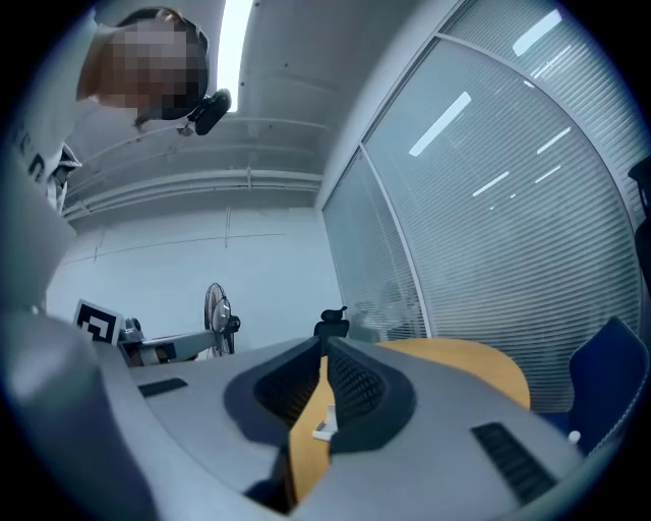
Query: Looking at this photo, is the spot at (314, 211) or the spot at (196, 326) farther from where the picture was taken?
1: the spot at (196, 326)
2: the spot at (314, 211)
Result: 2
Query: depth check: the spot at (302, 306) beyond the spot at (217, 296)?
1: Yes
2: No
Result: 1
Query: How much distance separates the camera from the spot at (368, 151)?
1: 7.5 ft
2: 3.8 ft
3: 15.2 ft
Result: 2
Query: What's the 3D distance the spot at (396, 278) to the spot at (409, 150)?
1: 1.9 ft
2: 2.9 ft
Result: 2
